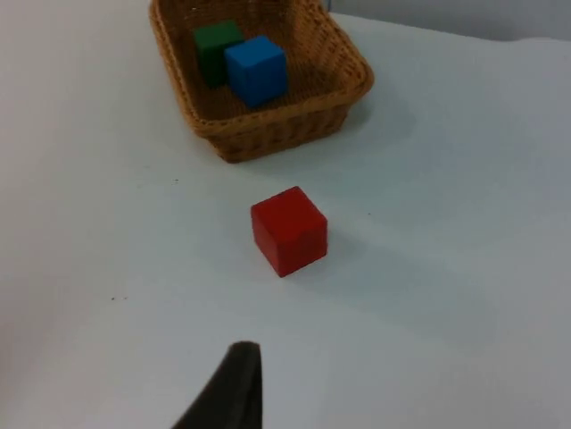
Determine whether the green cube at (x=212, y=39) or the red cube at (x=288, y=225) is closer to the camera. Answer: The red cube
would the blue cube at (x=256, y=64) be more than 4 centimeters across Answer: Yep
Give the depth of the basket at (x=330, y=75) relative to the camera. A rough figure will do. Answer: 62 centimeters
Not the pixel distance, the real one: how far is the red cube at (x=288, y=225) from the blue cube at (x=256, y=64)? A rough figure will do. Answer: 22 centimeters
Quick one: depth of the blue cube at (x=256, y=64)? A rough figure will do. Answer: 58 centimeters
